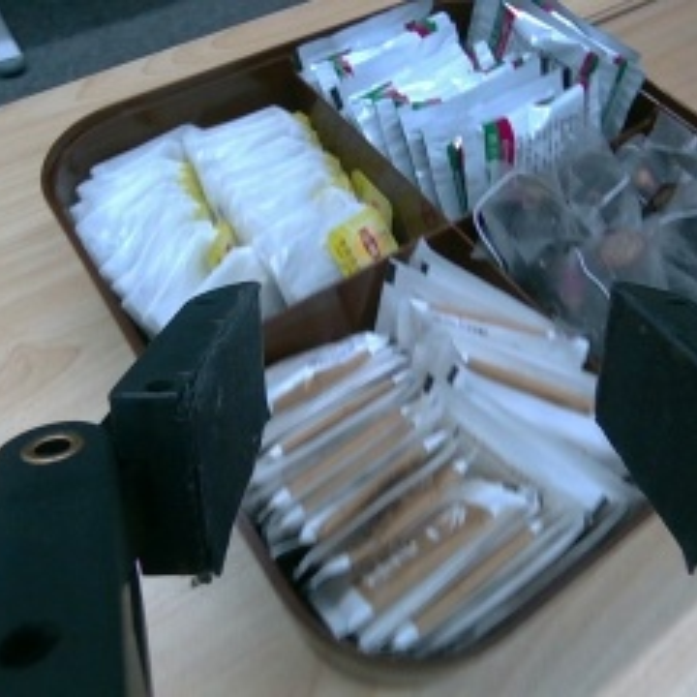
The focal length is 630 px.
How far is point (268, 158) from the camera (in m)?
0.281
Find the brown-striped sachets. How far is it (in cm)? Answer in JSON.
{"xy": [428, 480], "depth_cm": 19.2}
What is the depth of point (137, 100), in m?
0.270
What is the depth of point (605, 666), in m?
0.214
